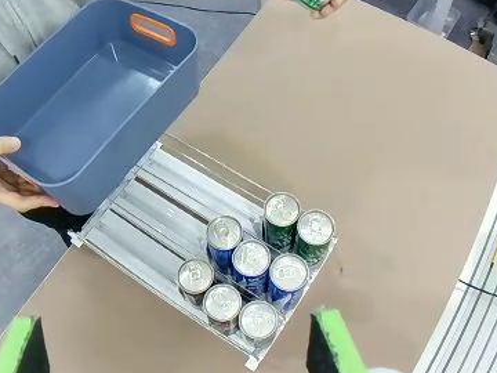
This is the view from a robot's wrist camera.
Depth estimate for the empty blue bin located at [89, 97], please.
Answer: Around 717 millimeters.
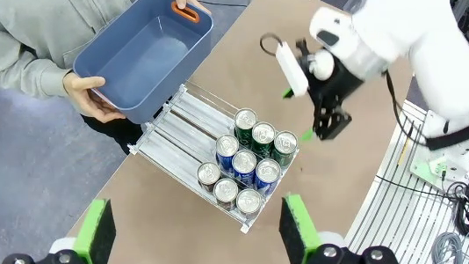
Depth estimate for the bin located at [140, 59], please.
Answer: Around 746 millimeters.
